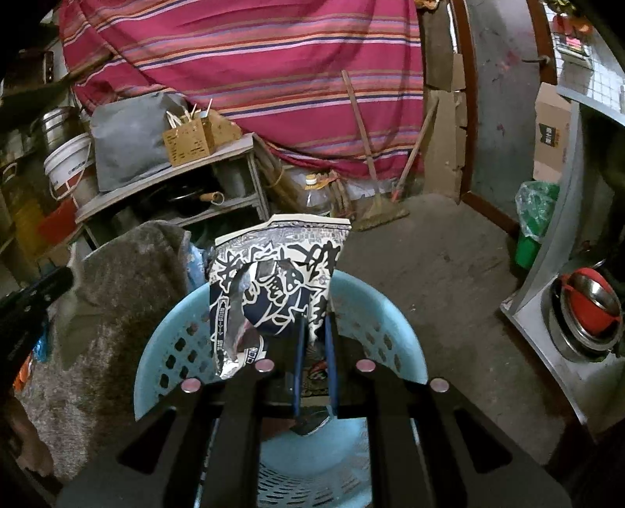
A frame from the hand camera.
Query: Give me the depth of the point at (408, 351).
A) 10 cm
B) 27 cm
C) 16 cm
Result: C
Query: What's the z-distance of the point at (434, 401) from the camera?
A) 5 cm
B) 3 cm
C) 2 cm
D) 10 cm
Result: A
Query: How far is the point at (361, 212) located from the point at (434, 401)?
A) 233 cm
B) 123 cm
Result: B
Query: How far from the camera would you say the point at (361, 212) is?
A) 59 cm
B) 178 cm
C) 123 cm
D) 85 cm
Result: C
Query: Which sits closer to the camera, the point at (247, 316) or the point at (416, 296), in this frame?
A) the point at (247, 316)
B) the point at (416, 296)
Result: A
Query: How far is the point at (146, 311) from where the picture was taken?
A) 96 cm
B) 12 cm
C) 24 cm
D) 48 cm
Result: C
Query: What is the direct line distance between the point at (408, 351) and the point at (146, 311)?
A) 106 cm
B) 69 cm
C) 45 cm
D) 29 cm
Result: D
